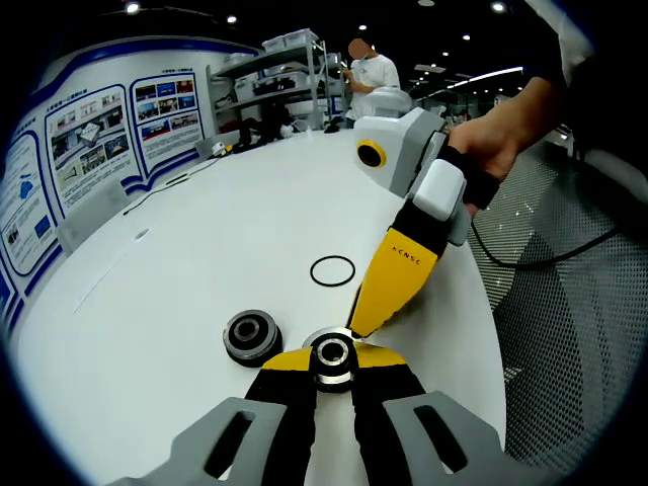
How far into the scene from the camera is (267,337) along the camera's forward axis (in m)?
0.131

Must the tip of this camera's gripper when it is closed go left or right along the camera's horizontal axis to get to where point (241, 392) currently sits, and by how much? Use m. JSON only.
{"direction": "left", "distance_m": 0.063}

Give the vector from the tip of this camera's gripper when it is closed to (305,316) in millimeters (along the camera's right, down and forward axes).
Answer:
(-23, -4, 51)

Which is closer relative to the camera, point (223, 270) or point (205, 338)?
point (205, 338)

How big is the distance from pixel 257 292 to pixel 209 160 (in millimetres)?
1218

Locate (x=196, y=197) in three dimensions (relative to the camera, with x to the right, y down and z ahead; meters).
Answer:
(-0.338, -0.130, 0.465)

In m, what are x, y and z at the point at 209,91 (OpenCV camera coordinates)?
(-1.474, -1.934, 1.802)

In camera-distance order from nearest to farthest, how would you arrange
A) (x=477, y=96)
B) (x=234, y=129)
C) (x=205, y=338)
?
1. (x=205, y=338)
2. (x=234, y=129)
3. (x=477, y=96)

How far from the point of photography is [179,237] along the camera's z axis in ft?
0.998

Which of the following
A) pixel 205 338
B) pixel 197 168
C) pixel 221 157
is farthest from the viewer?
pixel 221 157

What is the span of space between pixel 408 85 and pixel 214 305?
23.389ft

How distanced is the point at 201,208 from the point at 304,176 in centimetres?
23.8

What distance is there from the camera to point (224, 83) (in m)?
1.963

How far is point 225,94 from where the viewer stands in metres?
2.058

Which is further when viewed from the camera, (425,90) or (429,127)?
(425,90)

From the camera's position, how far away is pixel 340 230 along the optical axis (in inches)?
10.45

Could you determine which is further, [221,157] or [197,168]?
[221,157]

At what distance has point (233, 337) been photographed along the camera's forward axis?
13.0 centimetres

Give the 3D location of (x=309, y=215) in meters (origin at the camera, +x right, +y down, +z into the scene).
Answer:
(-0.028, -0.049, 0.307)

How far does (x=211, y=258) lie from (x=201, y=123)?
2618 mm

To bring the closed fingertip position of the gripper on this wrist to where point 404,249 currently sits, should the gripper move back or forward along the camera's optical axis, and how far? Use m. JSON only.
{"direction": "back", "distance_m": 0.022}

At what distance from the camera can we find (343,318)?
0.161m

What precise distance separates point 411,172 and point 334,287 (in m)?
0.118

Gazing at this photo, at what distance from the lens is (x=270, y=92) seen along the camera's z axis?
1849mm

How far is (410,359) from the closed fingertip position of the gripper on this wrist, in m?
0.056

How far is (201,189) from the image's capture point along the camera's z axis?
1.727 ft

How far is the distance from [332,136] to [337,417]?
3.933 ft
